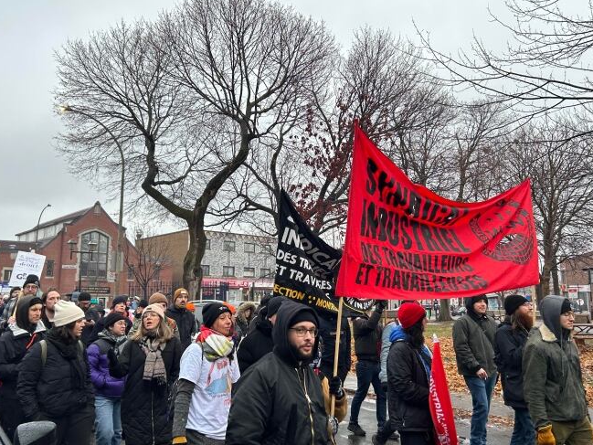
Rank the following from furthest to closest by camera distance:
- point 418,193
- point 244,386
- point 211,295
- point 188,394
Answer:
point 211,295 → point 418,193 → point 188,394 → point 244,386

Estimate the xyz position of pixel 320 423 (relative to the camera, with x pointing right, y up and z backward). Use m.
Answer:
(0.14, -1.16, -3.28)

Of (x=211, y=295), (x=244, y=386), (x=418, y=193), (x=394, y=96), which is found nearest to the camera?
(x=244, y=386)

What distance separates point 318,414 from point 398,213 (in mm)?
2507

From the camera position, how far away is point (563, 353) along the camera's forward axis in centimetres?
520

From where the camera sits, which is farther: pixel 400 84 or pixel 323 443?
pixel 400 84

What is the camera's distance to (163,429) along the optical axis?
5562 mm

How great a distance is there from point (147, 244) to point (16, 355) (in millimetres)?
54093

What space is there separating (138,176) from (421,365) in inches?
792

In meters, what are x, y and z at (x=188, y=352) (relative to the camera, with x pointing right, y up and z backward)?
(-0.91, -1.09, -4.74)

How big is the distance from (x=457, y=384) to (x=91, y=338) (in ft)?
28.2

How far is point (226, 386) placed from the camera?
15.6 feet

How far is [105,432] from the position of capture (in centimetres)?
633

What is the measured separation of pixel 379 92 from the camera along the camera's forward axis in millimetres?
21056

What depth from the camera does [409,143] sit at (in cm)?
2305

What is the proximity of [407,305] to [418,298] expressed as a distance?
121 millimetres

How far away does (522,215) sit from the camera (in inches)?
240

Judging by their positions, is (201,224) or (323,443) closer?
(323,443)

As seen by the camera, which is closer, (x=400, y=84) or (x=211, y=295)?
(x=400, y=84)

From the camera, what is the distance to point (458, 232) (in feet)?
18.8

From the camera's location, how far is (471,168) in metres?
26.2

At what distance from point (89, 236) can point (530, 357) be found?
63.8m

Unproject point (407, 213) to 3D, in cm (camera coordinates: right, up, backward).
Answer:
(104, 9, -537)
